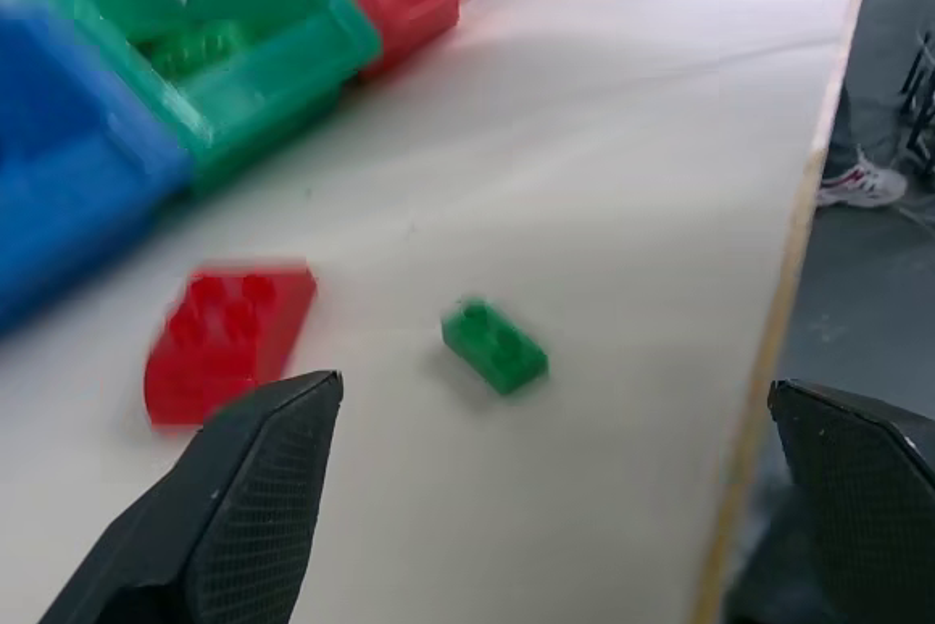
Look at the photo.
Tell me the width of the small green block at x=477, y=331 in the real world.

1.7 cm.

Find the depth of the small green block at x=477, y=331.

18.7 cm.

